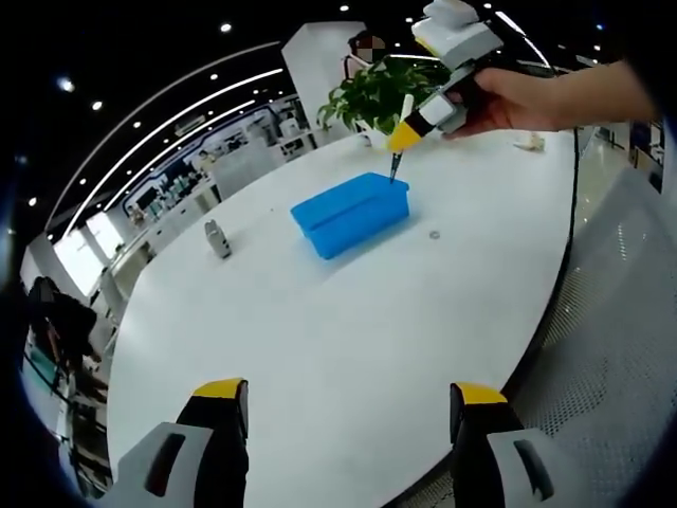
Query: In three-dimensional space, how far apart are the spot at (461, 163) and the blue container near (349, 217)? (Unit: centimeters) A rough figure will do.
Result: 37
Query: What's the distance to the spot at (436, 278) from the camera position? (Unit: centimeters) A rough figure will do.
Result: 24
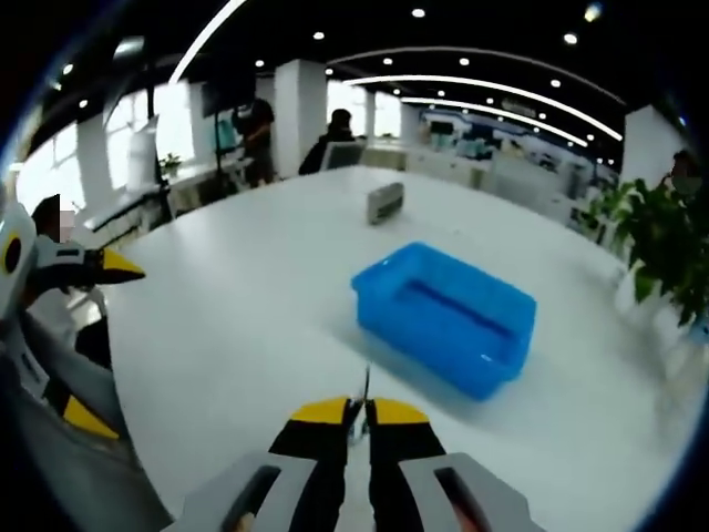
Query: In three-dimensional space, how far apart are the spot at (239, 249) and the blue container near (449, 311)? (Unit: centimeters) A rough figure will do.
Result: 34
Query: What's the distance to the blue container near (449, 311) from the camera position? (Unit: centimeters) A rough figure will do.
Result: 26
